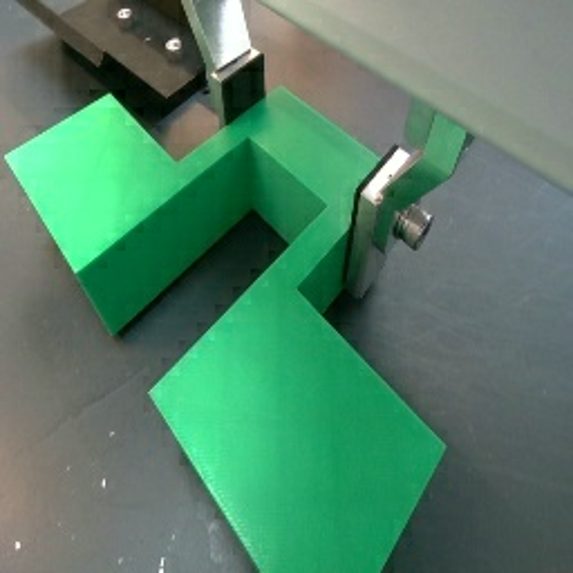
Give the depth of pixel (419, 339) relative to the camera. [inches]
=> 5 in
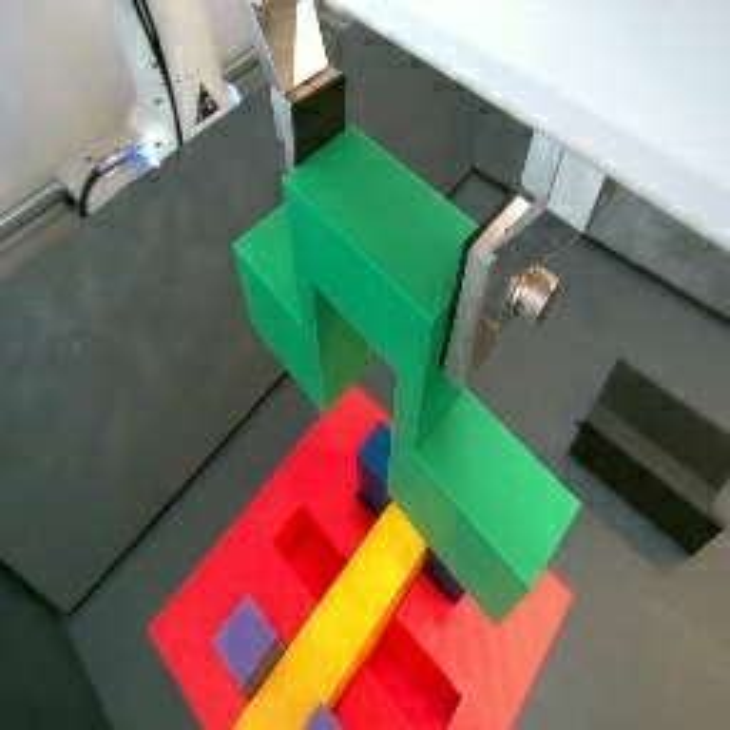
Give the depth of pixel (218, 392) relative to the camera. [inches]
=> 18 in
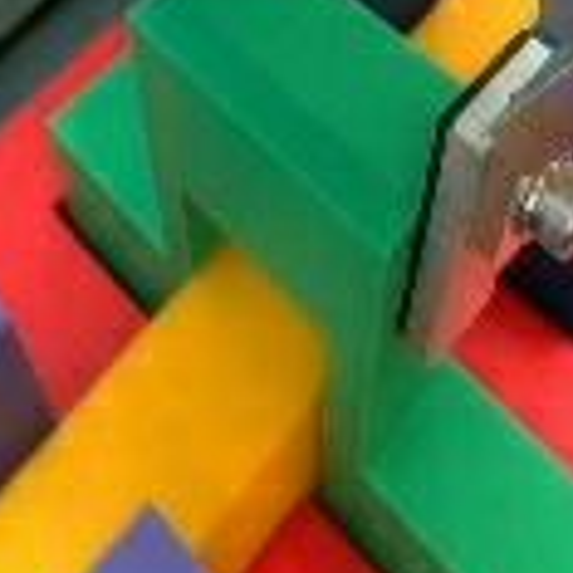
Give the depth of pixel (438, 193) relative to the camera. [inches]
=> 5 in
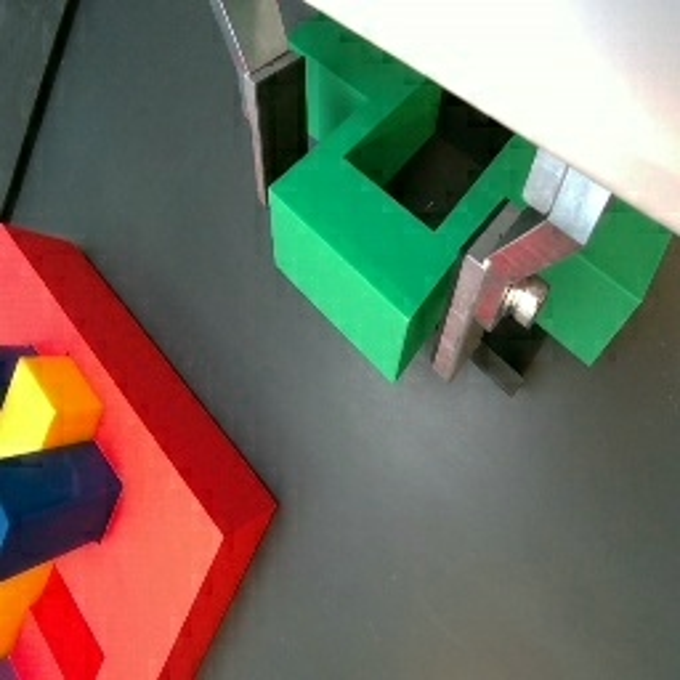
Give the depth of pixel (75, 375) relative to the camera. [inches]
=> 9 in
